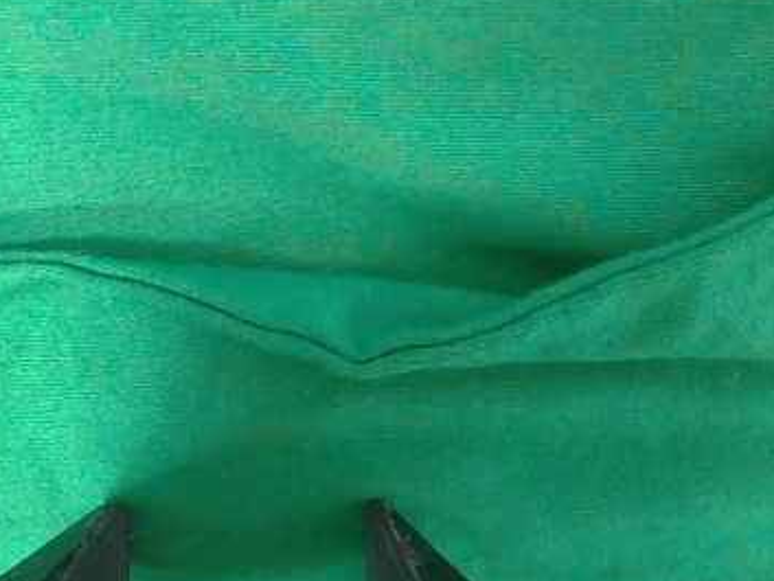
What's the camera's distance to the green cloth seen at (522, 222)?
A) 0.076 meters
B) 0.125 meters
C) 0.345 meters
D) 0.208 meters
B
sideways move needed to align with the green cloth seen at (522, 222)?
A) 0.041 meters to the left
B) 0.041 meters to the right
B
